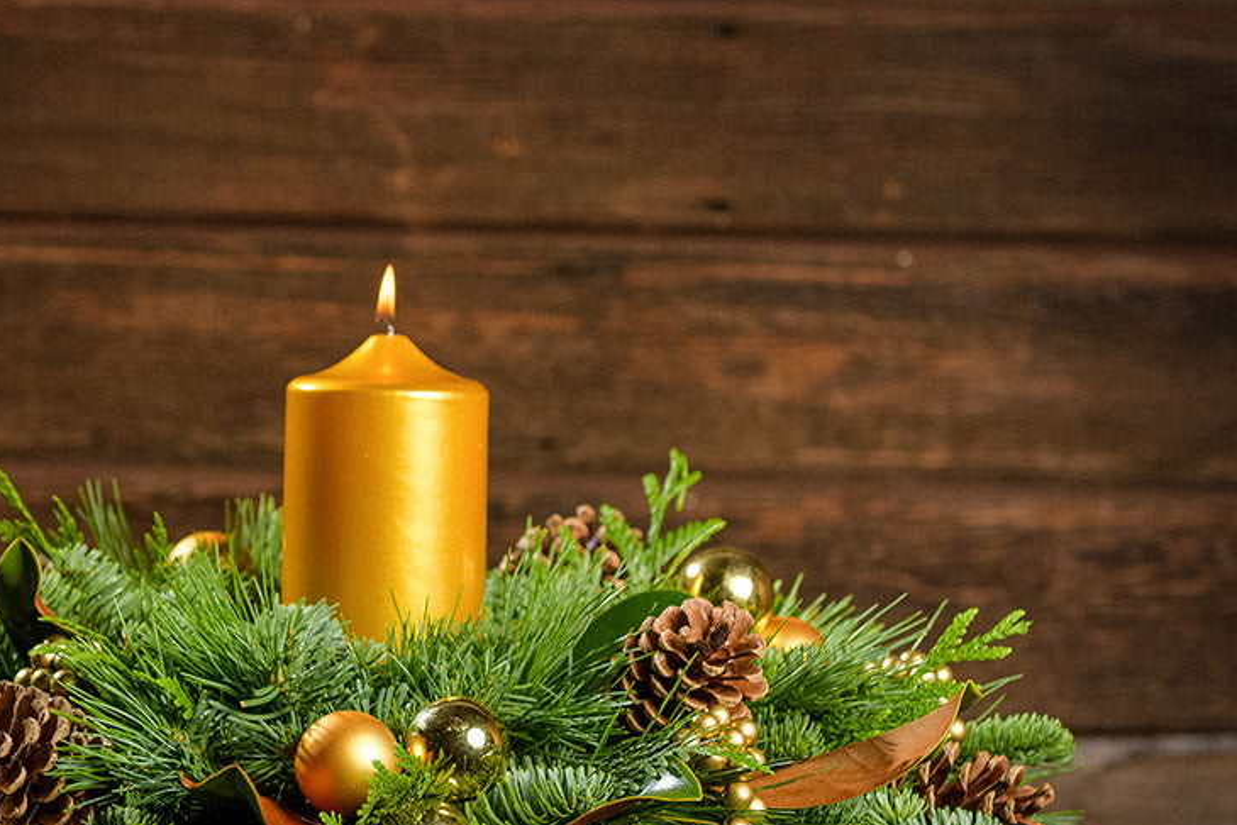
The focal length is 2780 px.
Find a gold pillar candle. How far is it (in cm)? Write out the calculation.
Position in the image: (385, 483)
Opposite edges: (385, 636), (388, 268)
Size in pixels = sqrt((388 - 385)**2 + (636 - 268)**2) = 368 px
True size ~ 13.6 cm
Depth = focal length * true size / size in pixels = 2780 * 13.6 / 368 = 102.7 cm
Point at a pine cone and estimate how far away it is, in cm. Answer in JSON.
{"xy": [4, 773], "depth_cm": 94.4}
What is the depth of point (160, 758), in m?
0.955
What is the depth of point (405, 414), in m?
1.019
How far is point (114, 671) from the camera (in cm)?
97.7
